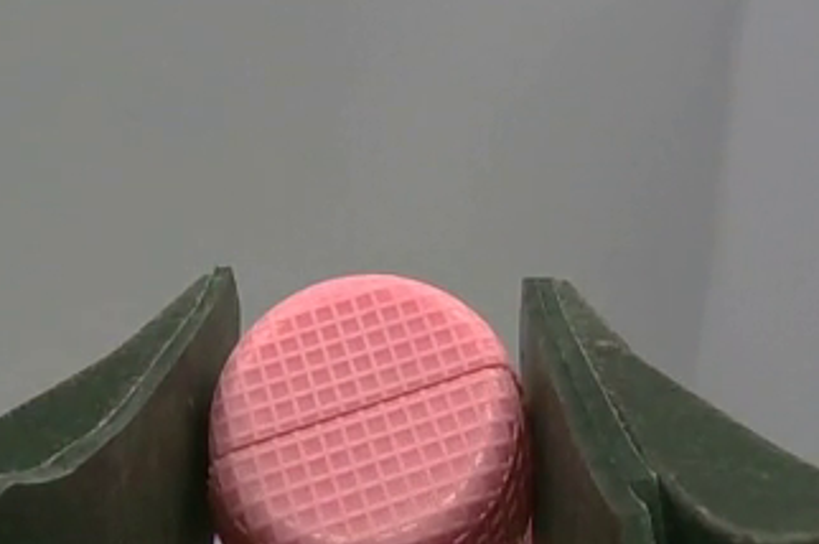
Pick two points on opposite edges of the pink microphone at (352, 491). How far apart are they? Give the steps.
Real size ≈ 3.7 cm
Edge pixels: (212, 491), (530, 491)
Apparent size = 530 - 212 = 318 px
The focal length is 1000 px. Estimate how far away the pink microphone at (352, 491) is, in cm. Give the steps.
Distance from the camera = focal length · real size / apparent size = 1000 · 3.7 / 318 = 11.6 cm
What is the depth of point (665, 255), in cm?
104.2
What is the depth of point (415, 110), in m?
0.81
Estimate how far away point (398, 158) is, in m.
0.81
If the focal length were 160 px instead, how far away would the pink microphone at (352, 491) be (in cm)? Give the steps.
Distance from the camera = focal length · real size / apparent size = 160 · 3.7 / 318 = 1.9 cm
